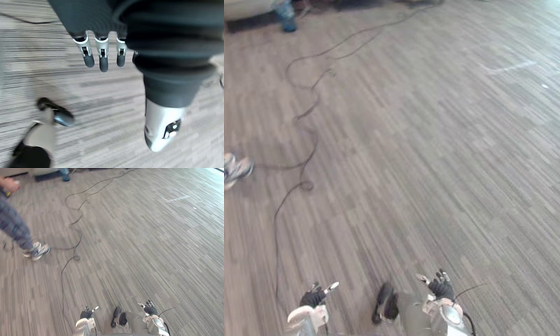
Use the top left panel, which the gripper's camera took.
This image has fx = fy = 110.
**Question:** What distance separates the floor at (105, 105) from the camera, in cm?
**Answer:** Approx. 66.0 cm.

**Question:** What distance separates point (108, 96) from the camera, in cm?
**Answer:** Approx. 66.5 cm.

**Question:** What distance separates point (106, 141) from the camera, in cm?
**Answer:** Approx. 67.8 cm.

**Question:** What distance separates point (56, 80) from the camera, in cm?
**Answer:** Approx. 53.6 cm.

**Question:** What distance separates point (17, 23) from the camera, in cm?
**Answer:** Approx. 45.5 cm.

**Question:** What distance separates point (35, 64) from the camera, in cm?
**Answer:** Approx. 49.6 cm.

